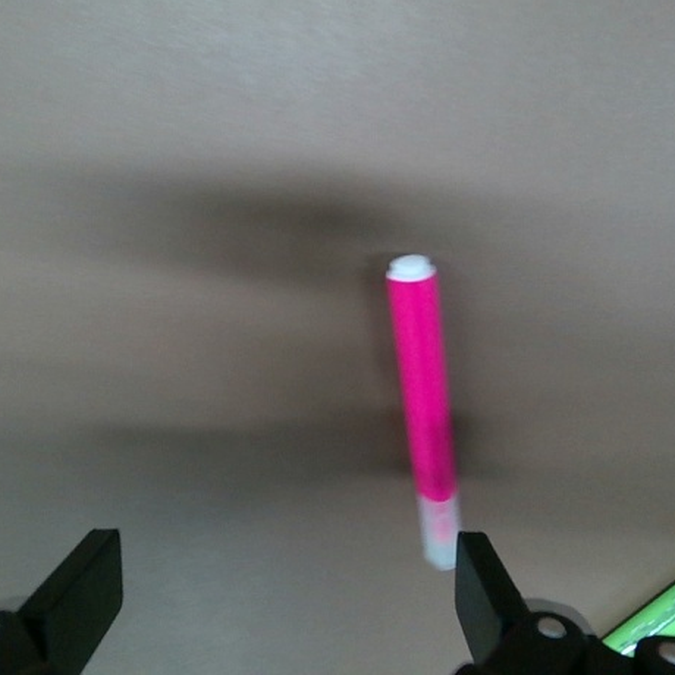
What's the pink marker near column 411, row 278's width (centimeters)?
Looks like 1.6 centimeters.
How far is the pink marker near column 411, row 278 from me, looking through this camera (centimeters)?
It's roughly 19.0 centimeters from the lens.
